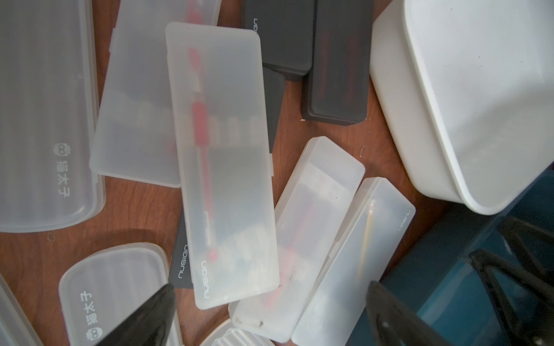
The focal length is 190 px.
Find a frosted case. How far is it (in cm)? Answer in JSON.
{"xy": [214, 55], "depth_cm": 14.8}
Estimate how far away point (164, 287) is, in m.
0.087
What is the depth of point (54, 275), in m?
0.162
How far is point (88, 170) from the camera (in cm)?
15.2
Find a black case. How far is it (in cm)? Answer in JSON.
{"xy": [335, 91], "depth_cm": 20.2}
